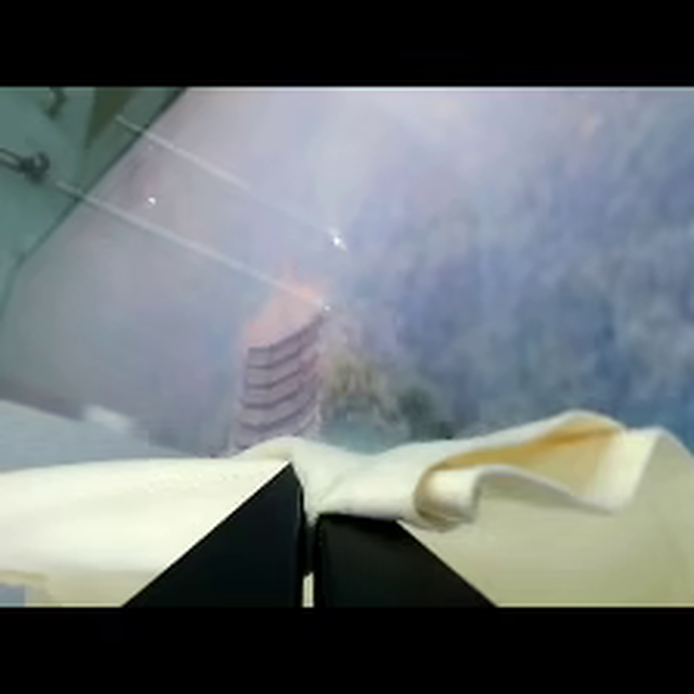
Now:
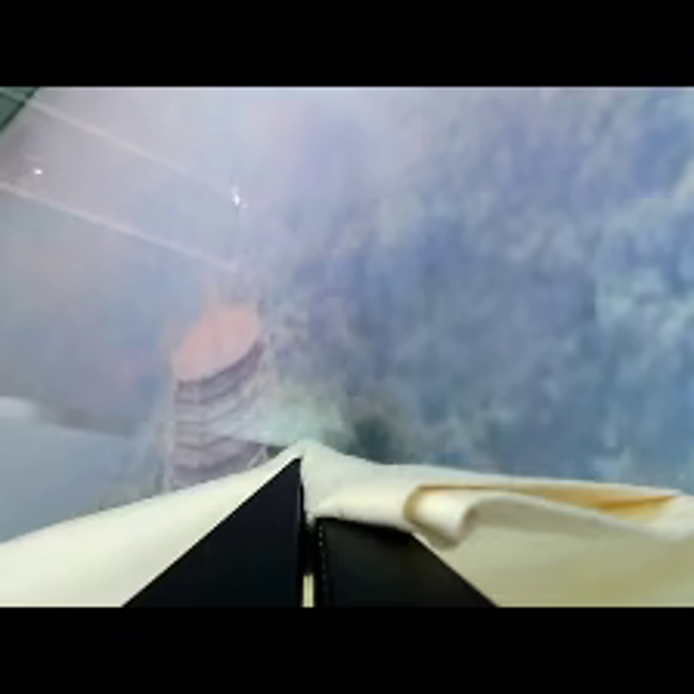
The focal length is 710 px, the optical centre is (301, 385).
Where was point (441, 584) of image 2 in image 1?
on the gripper
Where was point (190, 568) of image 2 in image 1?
on the gripper
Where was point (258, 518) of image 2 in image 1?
on the gripper
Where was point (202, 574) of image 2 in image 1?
on the gripper
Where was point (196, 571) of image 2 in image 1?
on the gripper
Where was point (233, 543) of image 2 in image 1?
on the gripper
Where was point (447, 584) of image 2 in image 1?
on the gripper
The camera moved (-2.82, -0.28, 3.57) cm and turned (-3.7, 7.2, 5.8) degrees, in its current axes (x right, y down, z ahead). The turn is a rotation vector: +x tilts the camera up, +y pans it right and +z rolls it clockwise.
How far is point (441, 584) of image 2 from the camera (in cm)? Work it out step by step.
Match in image 1: it moves with the camera, so can't triangulate
Depth by eye ≈ 12.9 cm
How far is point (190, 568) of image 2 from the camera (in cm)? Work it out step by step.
Match in image 1: it moves with the camera, so can't triangulate
Depth by eye ≈ 13.6 cm
